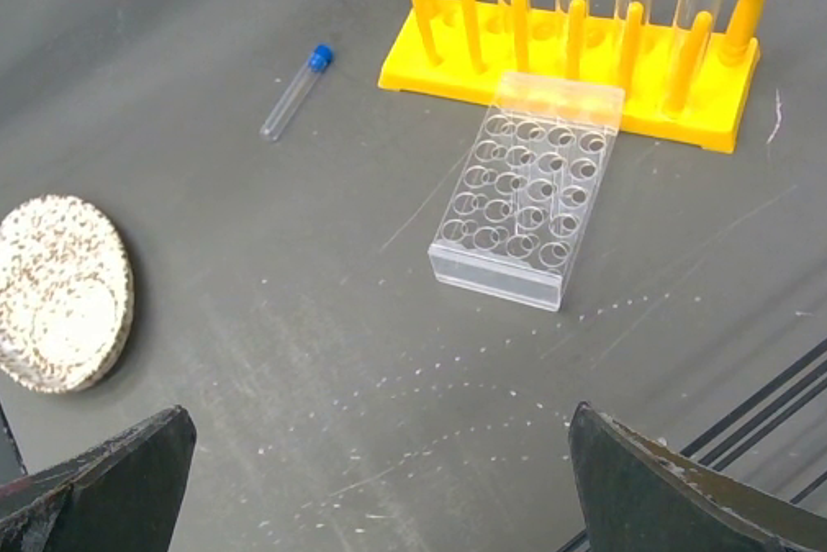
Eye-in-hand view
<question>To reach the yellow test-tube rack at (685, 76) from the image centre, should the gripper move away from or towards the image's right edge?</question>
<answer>towards</answer>
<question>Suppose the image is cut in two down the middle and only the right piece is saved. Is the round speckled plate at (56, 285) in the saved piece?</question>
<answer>no</answer>
